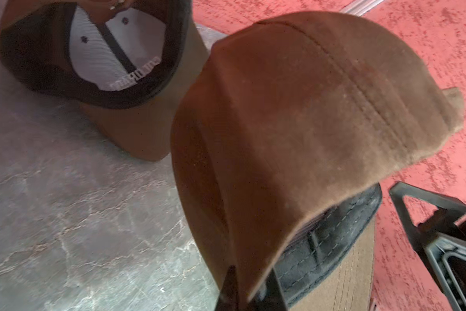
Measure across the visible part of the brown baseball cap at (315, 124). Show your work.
Real size ≈ 9.5 cm
Edges: (239, 292), (364, 19)
Apparent size = √((364 - 239)² + (292 - 19)²) = 300 px
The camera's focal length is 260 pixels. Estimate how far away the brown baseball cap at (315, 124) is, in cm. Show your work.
Distance = focal length · real size / apparent size = 260 · 9.5 / 300 = 8.2 cm
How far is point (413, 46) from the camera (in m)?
0.692
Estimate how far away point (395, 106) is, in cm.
8.3
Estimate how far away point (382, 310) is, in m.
0.738
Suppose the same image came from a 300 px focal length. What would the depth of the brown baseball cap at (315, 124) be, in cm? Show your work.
Distance = focal length · real size / apparent size = 300 · 9.5 / 300 = 9.5 cm
